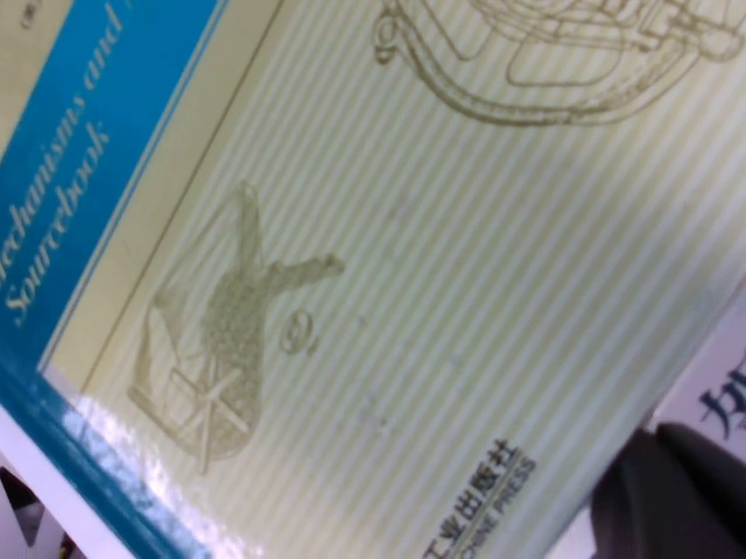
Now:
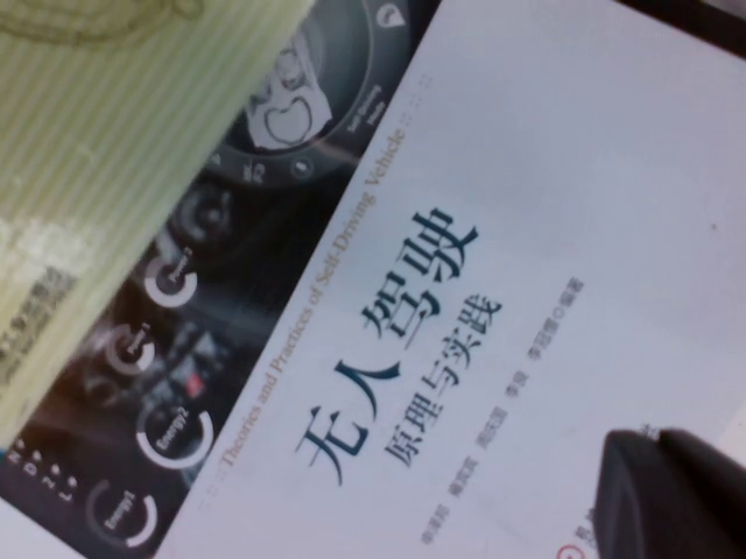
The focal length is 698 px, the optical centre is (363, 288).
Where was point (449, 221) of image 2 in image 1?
out of view
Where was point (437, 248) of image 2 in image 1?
out of view
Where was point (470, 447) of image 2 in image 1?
out of view
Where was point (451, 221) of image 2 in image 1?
out of view
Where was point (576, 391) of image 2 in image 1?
out of view
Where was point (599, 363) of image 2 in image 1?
out of view
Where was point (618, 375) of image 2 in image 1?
out of view
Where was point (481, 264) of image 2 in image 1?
out of view
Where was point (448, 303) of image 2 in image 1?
out of view
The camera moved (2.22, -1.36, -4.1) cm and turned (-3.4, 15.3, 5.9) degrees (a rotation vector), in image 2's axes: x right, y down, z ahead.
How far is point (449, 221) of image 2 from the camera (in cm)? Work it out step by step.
Same point in image 1: out of view, so can't triangulate
Depth by eye ≈ 17.0 cm
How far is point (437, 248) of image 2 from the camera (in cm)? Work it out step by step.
Same point in image 1: out of view, so can't triangulate
Depth by eye ≈ 17.1 cm
